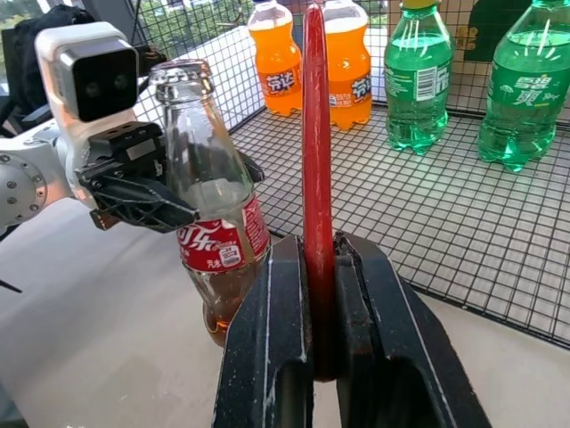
Input: In the real world, how long is the small metal cap located at (181, 80) (inches)? Just the number.
Output: 1.2
Input: How far is the small metal cap located at (181, 80) from where the picture was taken (inches)? Just the number.
Output: 6.6
